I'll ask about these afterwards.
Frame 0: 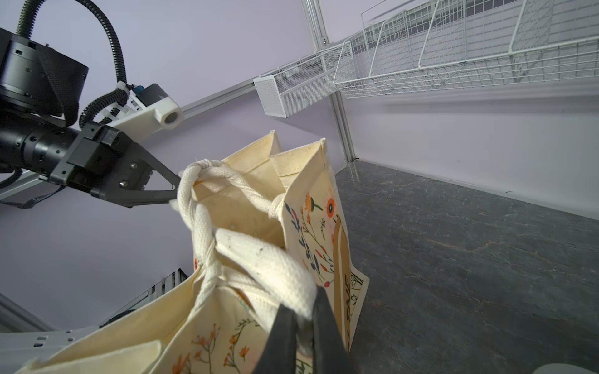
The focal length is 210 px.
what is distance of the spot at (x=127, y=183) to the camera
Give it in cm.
23.4 centimetres
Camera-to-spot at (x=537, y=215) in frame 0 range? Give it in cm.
40.2 centimetres
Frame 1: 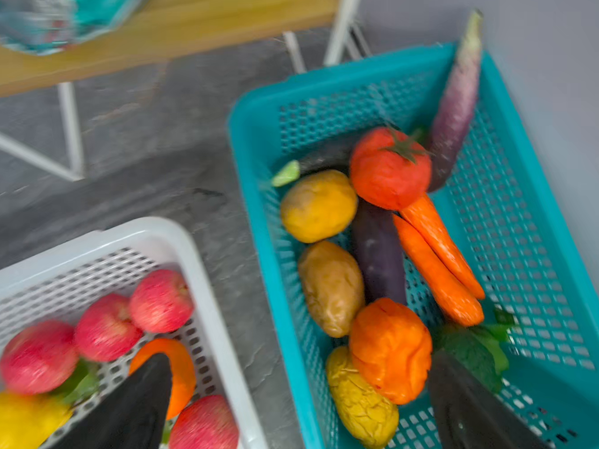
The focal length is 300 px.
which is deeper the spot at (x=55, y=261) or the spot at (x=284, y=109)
The spot at (x=284, y=109)
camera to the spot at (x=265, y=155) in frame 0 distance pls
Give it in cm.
27.9 centimetres
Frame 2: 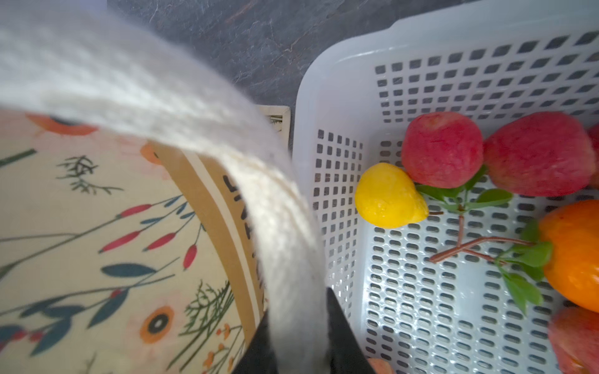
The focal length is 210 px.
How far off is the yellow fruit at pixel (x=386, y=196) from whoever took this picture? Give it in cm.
17.1 centimetres
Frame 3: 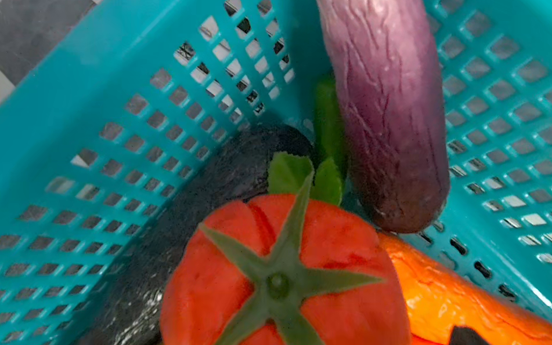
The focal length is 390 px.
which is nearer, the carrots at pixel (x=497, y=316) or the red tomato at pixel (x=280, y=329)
The red tomato
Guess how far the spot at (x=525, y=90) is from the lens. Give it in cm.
12.3 centimetres
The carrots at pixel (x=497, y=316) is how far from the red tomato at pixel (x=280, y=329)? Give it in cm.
11.2 centimetres
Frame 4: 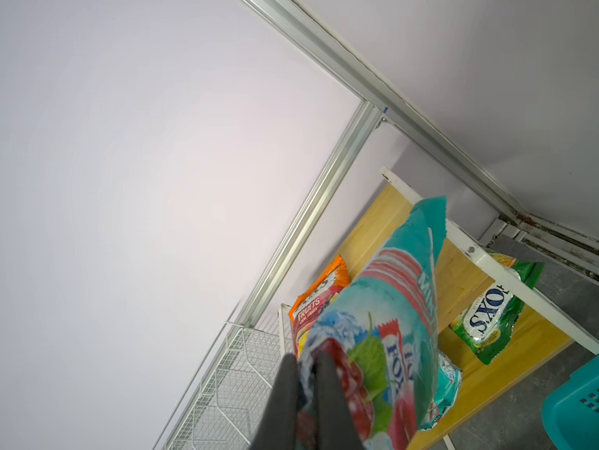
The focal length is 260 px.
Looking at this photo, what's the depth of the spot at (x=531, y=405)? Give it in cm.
41.3 centimetres
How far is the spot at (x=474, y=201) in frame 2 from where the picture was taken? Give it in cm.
17.7 centimetres
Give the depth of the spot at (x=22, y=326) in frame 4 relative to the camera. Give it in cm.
46.9 centimetres
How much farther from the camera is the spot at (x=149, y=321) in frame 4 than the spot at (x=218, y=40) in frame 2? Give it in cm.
17.5 centimetres
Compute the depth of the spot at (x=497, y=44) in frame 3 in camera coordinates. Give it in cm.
12.0 centimetres
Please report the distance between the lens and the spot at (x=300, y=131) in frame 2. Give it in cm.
15.3 centimetres
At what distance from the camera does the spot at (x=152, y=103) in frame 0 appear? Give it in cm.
26.5 centimetres
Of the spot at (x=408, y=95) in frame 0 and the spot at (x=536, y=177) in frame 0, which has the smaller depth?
The spot at (x=536, y=177) in frame 0
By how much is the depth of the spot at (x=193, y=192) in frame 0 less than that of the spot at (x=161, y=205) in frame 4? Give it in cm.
20.8 centimetres
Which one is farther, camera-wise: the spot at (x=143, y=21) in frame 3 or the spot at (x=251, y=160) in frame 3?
The spot at (x=251, y=160) in frame 3
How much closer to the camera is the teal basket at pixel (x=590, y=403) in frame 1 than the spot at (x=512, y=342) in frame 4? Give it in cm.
5.8 centimetres
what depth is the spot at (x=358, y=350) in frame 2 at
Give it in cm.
6.1 centimetres
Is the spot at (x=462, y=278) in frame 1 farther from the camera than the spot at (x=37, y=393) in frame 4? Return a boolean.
False
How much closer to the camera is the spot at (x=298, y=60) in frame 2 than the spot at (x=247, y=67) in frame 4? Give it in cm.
11.4 centimetres
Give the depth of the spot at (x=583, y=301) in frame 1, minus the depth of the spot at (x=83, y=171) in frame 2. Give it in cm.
16.1 centimetres
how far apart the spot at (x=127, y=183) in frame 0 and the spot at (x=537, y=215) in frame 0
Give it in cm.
67.2 centimetres
